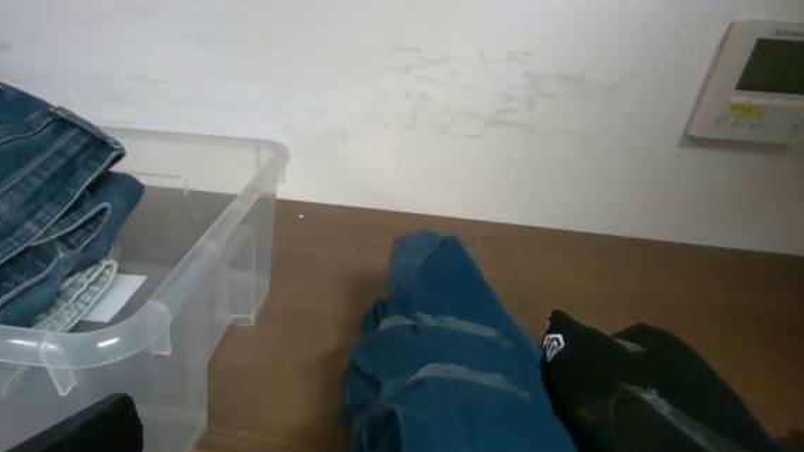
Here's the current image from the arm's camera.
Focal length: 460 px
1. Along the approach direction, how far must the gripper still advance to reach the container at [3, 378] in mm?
83
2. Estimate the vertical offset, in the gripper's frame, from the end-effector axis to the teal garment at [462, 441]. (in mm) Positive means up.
-88
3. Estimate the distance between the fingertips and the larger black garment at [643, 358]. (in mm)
287
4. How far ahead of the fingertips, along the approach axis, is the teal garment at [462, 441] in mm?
76
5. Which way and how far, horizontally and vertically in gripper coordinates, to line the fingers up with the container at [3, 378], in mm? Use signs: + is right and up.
-155, -61
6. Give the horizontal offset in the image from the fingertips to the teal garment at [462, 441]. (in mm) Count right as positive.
46
